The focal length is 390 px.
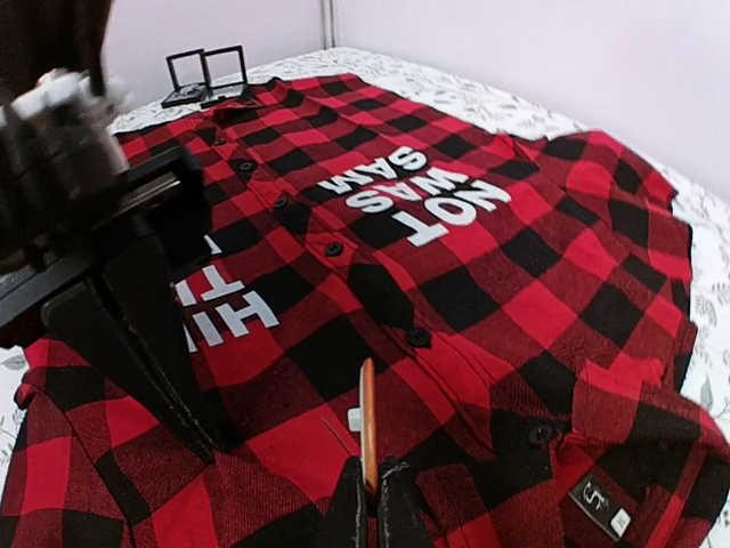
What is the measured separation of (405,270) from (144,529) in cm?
19.8

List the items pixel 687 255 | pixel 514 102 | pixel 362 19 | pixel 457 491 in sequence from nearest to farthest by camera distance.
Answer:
1. pixel 457 491
2. pixel 687 255
3. pixel 514 102
4. pixel 362 19

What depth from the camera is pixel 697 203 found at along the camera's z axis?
12.57 inches

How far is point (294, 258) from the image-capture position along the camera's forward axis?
25.7 cm

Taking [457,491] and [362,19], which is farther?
[362,19]

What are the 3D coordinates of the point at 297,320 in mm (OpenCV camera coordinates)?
(-39, 27, 215)

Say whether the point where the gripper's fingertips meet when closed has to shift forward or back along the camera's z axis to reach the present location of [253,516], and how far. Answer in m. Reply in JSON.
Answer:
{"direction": "forward", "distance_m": 0.019}

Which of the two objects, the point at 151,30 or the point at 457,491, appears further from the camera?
the point at 151,30

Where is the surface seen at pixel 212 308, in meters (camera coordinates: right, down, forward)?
(-0.094, 0.023, 0.225)

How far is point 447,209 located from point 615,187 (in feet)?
0.553

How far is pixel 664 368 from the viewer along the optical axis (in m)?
0.181

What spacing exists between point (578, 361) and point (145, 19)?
31.07 inches

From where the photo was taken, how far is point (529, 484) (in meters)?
0.130

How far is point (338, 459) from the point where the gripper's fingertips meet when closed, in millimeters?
55

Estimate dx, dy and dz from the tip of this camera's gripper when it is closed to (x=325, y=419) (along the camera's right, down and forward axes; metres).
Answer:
(-0.019, 0.010, 0.063)

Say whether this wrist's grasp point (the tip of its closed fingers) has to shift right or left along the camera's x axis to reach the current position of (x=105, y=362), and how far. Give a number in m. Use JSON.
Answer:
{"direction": "left", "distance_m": 0.084}

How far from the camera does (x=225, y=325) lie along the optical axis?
0.702 ft

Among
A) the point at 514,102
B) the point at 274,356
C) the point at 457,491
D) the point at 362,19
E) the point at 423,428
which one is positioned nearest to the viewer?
the point at 457,491

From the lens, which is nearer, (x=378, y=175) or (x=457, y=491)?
(x=457, y=491)

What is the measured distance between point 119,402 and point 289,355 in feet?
0.314

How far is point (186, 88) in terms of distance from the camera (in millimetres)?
572

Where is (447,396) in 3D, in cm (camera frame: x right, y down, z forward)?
(3.9, 6.0, 17.7)

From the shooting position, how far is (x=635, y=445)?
152 millimetres

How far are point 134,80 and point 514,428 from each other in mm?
776

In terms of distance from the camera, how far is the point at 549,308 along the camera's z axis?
21.8 cm

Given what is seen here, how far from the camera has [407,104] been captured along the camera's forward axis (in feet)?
1.547

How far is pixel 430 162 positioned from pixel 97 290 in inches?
11.95
